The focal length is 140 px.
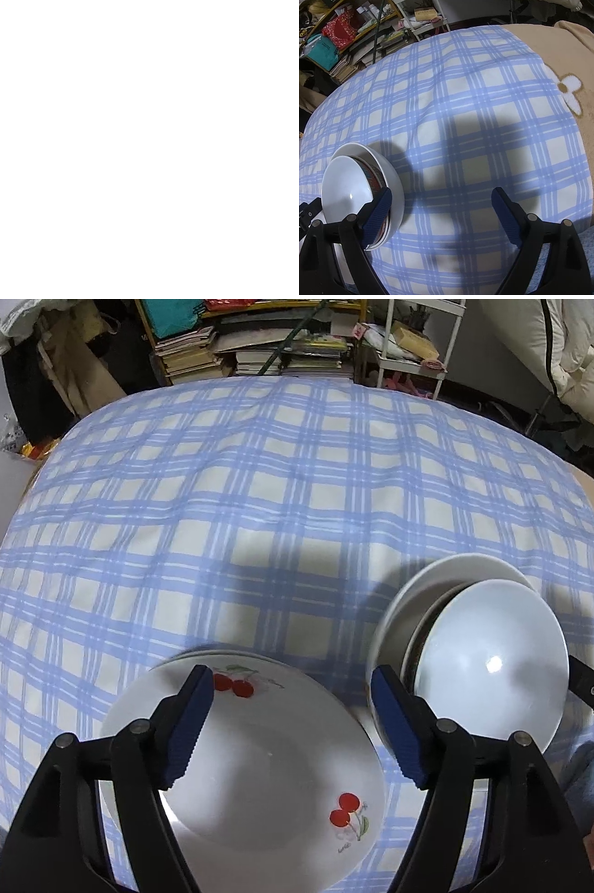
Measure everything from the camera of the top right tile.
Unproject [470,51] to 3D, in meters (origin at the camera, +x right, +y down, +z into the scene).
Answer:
(0.043, -0.164, 0.197)

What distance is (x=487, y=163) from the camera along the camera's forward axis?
0.14 m

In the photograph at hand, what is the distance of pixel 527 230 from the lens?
0.193 ft

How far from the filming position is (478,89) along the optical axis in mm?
167

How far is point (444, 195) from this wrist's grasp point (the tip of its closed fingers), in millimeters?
27

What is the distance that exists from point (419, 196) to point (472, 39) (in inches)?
11.53

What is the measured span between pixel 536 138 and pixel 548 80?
9.9 cm

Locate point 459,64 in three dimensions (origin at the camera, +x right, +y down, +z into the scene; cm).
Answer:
(2.1, -12.9, 19.0)

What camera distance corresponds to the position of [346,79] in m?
0.77

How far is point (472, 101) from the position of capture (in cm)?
16.7

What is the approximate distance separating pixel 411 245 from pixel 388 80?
0.946 feet

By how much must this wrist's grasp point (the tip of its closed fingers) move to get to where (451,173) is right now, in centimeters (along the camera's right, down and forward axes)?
(0.9, -1.1, 2.6)

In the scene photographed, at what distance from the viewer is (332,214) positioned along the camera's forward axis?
0.12m

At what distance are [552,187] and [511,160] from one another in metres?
0.06

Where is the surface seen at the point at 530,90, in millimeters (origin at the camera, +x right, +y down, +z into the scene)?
(110, -75, 148)

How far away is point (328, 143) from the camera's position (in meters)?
0.24

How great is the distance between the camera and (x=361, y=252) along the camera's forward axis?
41mm

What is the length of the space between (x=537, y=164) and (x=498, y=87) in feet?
0.35

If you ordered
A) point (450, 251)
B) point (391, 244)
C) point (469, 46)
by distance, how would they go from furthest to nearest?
1. point (469, 46)
2. point (391, 244)
3. point (450, 251)

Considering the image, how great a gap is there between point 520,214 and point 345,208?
0.669ft

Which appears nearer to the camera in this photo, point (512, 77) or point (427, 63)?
point (512, 77)

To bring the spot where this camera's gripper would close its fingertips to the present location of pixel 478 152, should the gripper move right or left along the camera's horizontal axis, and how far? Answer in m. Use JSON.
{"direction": "right", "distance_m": 0.039}

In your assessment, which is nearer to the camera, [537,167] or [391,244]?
[537,167]

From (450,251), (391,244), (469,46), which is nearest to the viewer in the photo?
(450,251)

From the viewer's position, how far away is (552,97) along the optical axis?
5.41 inches

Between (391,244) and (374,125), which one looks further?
(374,125)

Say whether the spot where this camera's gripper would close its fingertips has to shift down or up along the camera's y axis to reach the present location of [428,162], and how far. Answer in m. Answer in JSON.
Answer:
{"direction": "up", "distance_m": 0.022}
